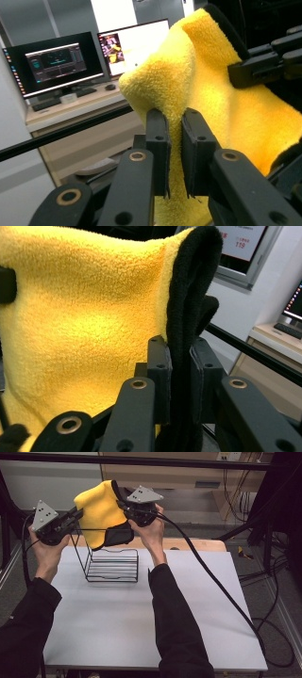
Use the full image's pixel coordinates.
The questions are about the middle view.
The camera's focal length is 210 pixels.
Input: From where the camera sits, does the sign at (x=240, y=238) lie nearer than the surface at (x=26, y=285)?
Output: no
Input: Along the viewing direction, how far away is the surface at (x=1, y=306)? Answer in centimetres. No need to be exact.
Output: 14 centimetres
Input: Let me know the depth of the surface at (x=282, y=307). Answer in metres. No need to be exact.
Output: 1.35 metres
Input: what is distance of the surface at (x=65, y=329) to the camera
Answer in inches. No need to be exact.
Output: 6 inches
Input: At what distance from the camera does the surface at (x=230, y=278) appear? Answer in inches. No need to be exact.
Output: 48 inches
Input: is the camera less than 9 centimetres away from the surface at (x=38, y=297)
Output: no
